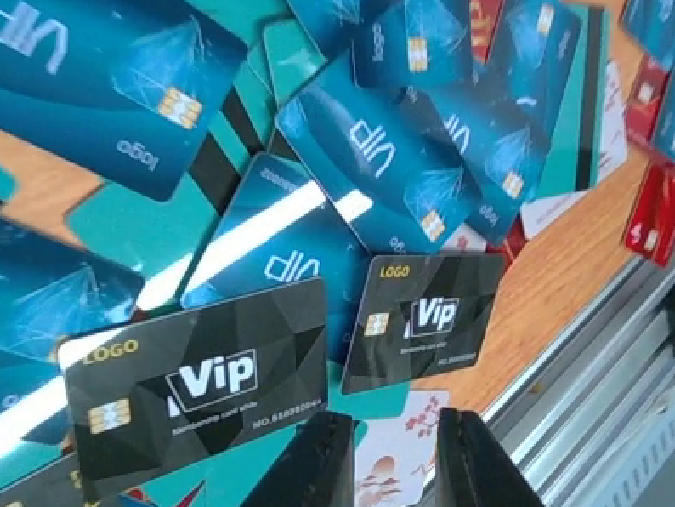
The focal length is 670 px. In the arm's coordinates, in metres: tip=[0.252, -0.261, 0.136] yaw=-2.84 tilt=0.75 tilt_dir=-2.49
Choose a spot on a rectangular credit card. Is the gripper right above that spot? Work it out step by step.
Rectangular credit card: at (34, 33)
Where the gripper would land: (111, 257)
Error right in the picture ≈ -0.015 m
Error up in the picture ≈ 0.060 m
Picture right, in the arm's axes = (cos(yaw), sin(yaw)) = (cos(-2.84), sin(-2.84)) = (-0.955, -0.297)
Picture up, in the arm's axes = (-sin(yaw), cos(yaw)) = (0.297, -0.955)
Move = error right * picture right + error up * picture up = -0.015 * (-0.955, -0.297) + 0.060 * (0.297, -0.955) = (0.032, -0.053) m
Goal = tip + move = (0.252, -0.261) + (0.032, -0.053) = (0.284, -0.314) m
Distance to move = sqrt(0.032^2 + (-0.053)^2) = 0.062 m
Lined up (within 0.02 m)? 0.062 >= 0.02, so no
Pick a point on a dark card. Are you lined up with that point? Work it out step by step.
Dark card: at (424, 313)
Where the gripper would land: (111, 257)
Error right in the picture ≈ 0.114 m
Error up in the picture ≈ -0.043 m
Picture right, in the arm's axes = (cos(yaw), sin(yaw)) = (cos(-2.84), sin(-2.84)) = (-0.955, -0.297)
Picture up, in the arm's axes = (-sin(yaw), cos(yaw)) = (0.297, -0.955)
Move = error right * picture right + error up * picture up = 0.114 * (-0.955, -0.297) + (-0.043) * (0.297, -0.955) = (-0.122, 0.007) m
Goal = tip + move = (0.252, -0.261) + (-0.122, 0.007) = (0.130, -0.254) m
Distance to move = sqrt((-0.122)^2 + 0.007^2) = 0.122 m
Lined up (within 0.02 m)? 0.122 >= 0.02, so no
